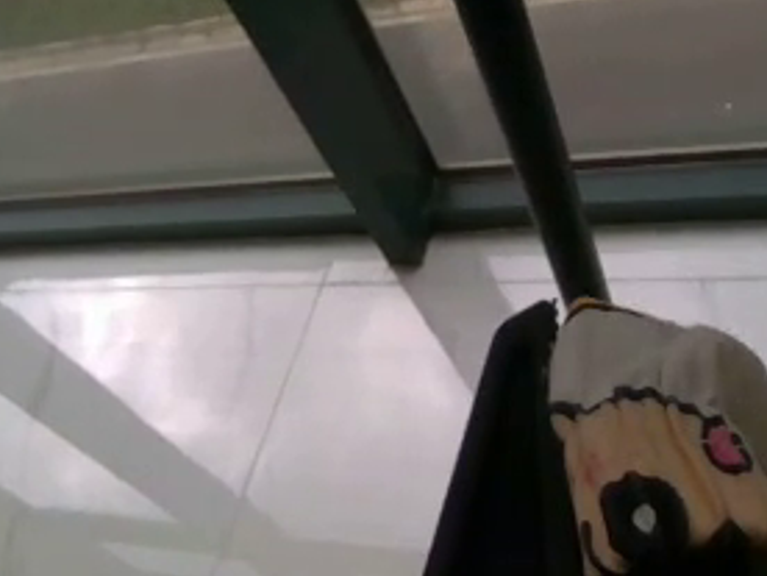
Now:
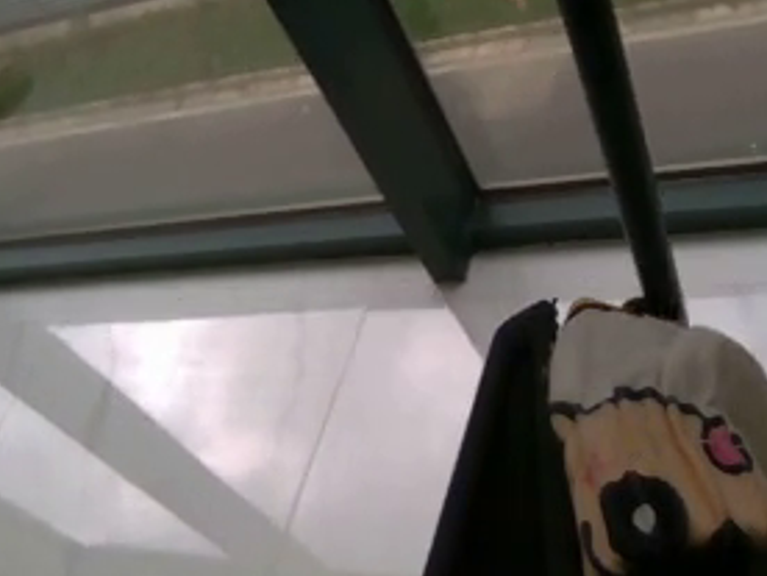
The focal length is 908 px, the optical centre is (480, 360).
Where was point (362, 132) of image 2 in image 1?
[312, 108]
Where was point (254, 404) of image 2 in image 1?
[201, 387]
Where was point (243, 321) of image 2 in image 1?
[191, 297]
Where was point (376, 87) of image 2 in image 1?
[327, 60]
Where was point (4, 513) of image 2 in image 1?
out of view
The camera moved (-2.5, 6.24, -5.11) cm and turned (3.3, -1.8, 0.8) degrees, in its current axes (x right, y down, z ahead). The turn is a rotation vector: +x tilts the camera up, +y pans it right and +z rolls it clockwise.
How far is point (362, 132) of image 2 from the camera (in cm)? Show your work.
In image 1: (312, 108)
Lens distortion: small
Without the rotation = (312, 108) rotated by (-3.3, 1.8, -0.8) degrees = (340, 167)
Shift in y = 167 - 132 = 35 px
Pixels from centre = 167 - 360 = -193 px
Depth = (focal length * move down - pixels from centre * move ahead) / shift = (908 * 6.24 - (-193) * (-5.11)) / 35 = (5665.92 - 986.23) / 35 = 4679.69 / 35 = 133.7 cm
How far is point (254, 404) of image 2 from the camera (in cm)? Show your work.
In image 1: (201, 387)
Lens distortion: small
Without the rotation = (201, 387) rotated by (-3.3, 1.8, -0.8) degrees = (232, 443)
Shift in y = 443 - 404 = 39 px
Pixels from centre = 443 - 360 = 83 px
Depth = (focal length * move down - pixels from centre * move ahead) / shift = (908 * 6.24 - 83 * (-5.11)) / 39 = (5665.92 - (-424.13)) / 39 = 6090.05 / 39 = 156.2 cm
